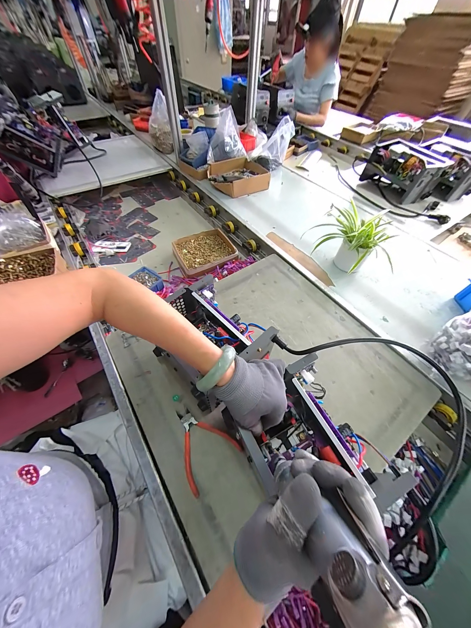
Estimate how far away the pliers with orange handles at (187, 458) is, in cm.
42.3
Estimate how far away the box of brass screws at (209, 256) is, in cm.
83.2
